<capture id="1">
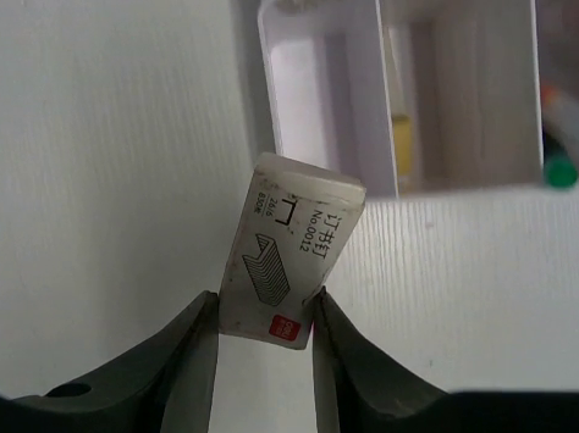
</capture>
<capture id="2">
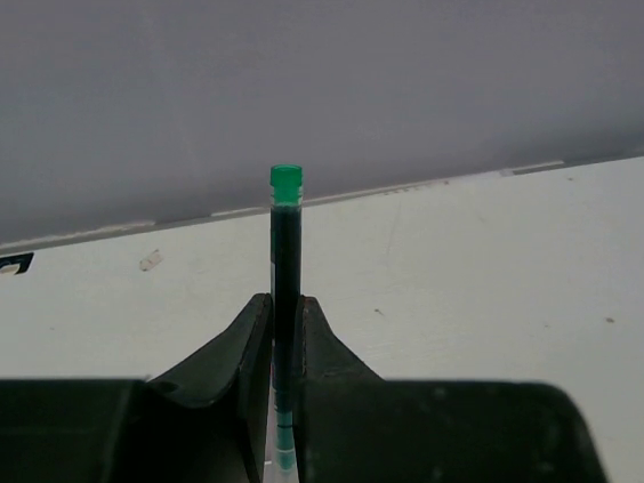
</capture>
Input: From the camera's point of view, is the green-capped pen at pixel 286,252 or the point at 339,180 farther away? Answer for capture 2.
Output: The point at 339,180.
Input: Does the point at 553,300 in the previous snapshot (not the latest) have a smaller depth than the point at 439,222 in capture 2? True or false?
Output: True.
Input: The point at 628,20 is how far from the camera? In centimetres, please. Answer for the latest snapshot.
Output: 48.6 cm.
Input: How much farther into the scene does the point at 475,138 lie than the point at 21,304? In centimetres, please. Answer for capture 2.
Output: 8.9 cm.
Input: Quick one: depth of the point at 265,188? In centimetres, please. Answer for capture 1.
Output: 12.4 cm.
